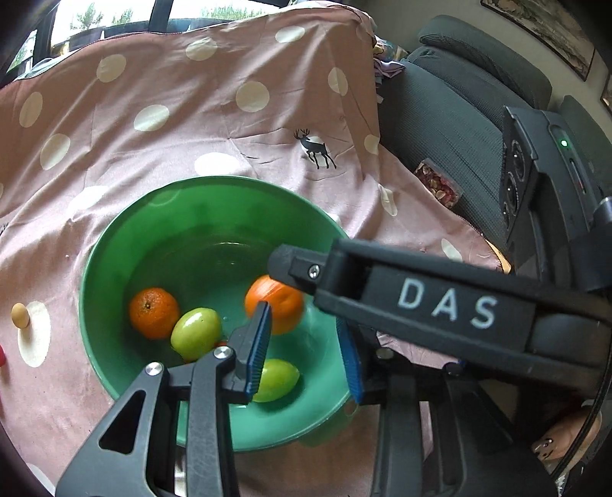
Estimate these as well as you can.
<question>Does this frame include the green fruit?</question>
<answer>yes</answer>
